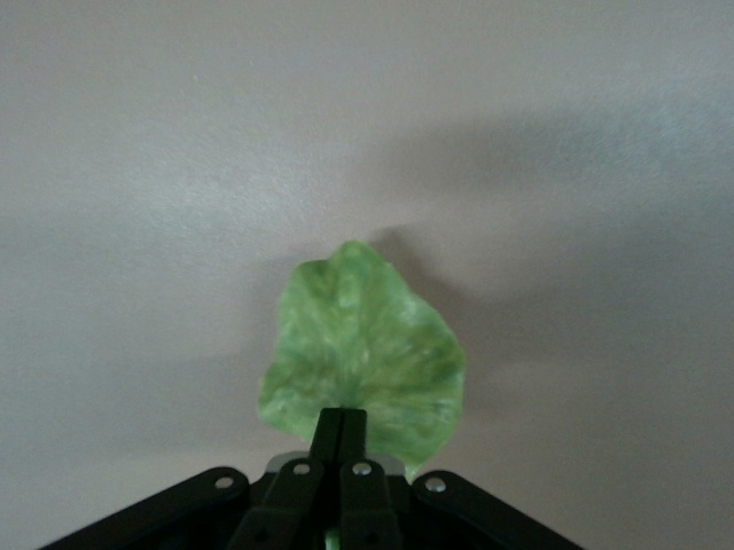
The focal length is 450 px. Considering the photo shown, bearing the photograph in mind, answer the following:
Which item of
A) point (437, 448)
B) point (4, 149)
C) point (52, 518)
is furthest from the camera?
point (52, 518)

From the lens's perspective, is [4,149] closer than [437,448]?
No

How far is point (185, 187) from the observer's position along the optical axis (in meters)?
0.236

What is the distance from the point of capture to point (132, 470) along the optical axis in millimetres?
275

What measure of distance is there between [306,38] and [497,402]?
0.217m

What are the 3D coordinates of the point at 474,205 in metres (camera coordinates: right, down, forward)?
(0.053, -0.038, 0.229)

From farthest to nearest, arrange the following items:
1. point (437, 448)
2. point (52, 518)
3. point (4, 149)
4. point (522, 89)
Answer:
point (52, 518), point (4, 149), point (522, 89), point (437, 448)

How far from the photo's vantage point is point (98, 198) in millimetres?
240

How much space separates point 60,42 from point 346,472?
25.2 cm

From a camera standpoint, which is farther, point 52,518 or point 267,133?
point 52,518

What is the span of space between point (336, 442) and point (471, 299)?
128mm

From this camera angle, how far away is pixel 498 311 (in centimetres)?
24.0

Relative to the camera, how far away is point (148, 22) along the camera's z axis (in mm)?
219

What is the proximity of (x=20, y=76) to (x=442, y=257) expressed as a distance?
0.781 feet

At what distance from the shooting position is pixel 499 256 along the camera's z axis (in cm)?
23.4

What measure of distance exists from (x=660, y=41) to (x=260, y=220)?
213 millimetres

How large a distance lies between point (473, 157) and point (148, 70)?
0.171m

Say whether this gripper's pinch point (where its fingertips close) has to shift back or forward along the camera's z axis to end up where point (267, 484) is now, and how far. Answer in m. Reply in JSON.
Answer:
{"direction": "back", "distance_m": 0.045}

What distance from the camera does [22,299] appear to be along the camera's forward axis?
0.255 meters

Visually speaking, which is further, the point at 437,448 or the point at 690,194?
the point at 690,194

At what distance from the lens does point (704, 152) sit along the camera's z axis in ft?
0.712

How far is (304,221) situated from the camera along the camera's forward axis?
236 millimetres

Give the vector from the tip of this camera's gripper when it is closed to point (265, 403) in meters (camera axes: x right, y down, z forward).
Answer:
(-0.030, -0.015, 0.006)

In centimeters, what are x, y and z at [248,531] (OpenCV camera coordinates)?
(-2.5, 5.1, 9.0)

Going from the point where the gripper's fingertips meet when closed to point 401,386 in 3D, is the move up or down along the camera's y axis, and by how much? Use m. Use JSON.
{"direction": "up", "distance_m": 0.022}

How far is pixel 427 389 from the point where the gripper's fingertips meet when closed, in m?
0.038

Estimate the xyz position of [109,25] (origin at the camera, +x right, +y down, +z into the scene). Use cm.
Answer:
(-13.1, -12.7, 22.1)
